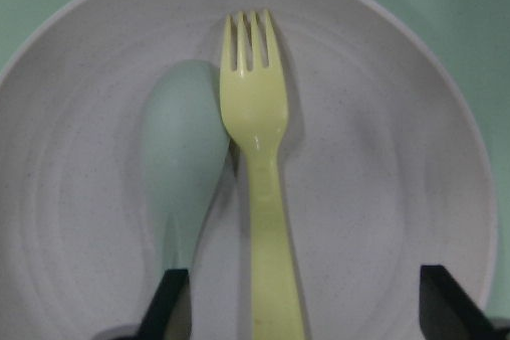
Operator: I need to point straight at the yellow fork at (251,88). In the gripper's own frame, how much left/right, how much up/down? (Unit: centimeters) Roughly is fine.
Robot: Left 2cm / up 7cm
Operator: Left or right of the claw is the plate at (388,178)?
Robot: Right
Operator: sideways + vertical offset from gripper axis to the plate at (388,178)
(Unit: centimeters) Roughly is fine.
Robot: Right 4cm / up 3cm
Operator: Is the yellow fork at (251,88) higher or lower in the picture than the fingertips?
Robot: Higher
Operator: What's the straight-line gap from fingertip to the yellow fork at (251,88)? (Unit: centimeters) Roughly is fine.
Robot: Approximately 7cm
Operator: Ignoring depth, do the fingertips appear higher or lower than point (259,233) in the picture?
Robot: Lower
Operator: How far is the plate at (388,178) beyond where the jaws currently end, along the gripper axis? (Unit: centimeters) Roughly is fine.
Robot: Approximately 3cm
